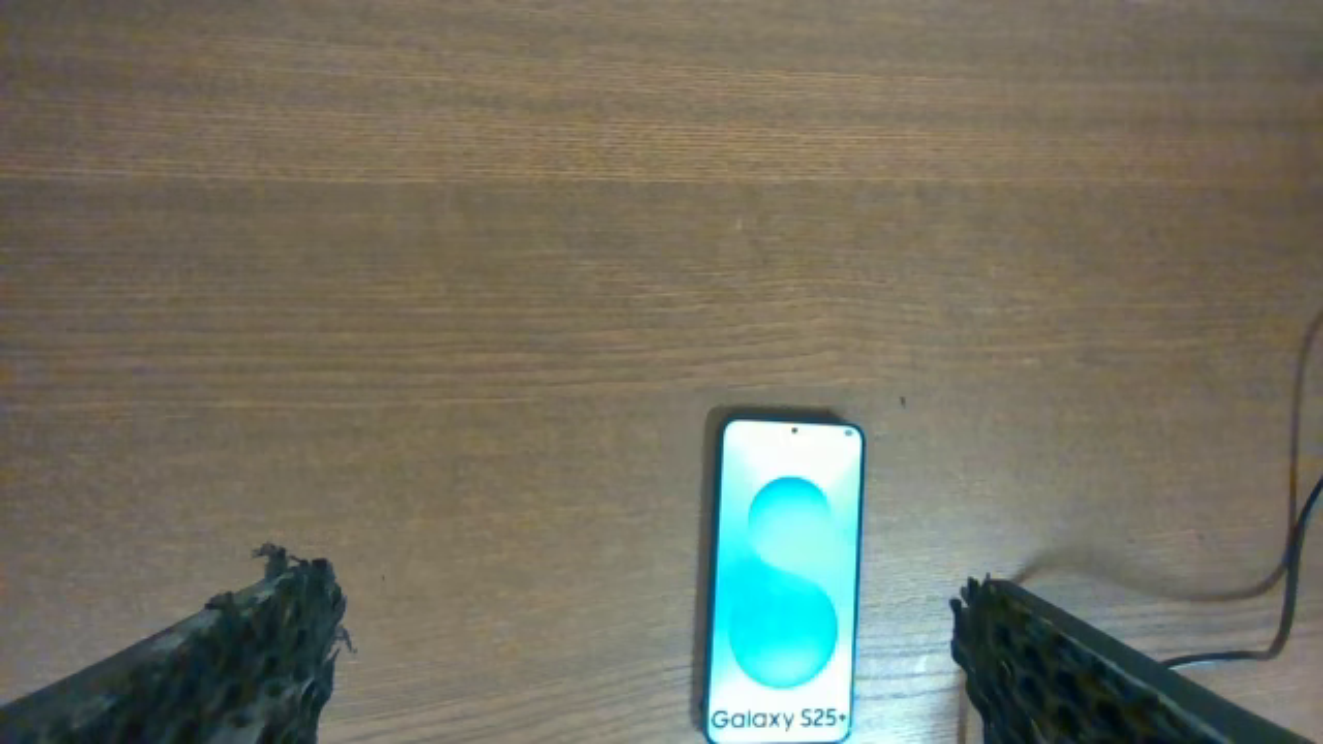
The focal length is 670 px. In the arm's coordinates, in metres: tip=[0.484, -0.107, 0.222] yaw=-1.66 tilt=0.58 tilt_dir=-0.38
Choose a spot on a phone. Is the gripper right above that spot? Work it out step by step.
Phone: at (782, 621)
Spot straight below the gripper: (570, 488)
Gap right in the picture ~ 0.103 m
Gap up in the picture ~ -0.064 m
Picture right, in the arm's axes = (cos(yaw), sin(yaw)) = (cos(-1.66), sin(-1.66)) = (-0.089, -0.996)
Picture up, in the arm's axes = (-sin(yaw), cos(yaw)) = (0.996, -0.089)
Move = gap right * picture right + gap up * picture up = 0.103 * (-0.089, -0.996) + (-0.064) * (0.996, -0.089) = (-0.073, -0.097) m
New position = tip + move = (0.484, -0.107) + (-0.073, -0.097) = (0.411, -0.204) m
Distance to move = sqrt((-0.073)**2 + (-0.097)**2) = 0.121 m
Lined up (within 0.02 m)? 0.121 >= 0.02, so no
